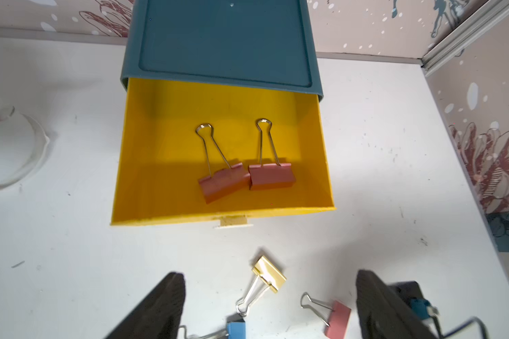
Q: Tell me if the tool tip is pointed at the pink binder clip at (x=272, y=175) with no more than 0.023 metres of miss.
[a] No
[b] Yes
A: a
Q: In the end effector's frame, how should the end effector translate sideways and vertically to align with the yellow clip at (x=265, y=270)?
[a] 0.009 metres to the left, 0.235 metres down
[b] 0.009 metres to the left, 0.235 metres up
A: a
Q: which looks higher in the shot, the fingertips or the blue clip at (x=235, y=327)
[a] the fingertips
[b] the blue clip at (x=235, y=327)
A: a
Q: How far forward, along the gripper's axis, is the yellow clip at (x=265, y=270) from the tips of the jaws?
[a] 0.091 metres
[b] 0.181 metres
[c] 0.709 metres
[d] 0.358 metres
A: b
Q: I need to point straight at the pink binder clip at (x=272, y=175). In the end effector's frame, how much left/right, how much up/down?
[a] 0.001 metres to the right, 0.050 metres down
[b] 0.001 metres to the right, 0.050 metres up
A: a
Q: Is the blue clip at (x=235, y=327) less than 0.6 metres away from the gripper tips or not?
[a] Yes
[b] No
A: a
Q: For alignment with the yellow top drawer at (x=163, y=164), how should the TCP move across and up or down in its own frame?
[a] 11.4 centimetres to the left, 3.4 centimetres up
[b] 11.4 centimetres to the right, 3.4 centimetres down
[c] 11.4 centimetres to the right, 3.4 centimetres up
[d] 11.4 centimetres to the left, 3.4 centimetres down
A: d
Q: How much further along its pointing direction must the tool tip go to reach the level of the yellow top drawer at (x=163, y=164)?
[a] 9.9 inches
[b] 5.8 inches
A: b
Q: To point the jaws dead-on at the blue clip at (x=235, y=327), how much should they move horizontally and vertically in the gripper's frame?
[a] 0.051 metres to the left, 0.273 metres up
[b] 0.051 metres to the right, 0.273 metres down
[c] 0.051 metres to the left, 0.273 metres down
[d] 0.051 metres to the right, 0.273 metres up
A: c
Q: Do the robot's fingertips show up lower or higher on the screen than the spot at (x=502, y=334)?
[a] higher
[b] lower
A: a
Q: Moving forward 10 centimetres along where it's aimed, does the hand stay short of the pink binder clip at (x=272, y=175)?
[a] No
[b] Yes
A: b
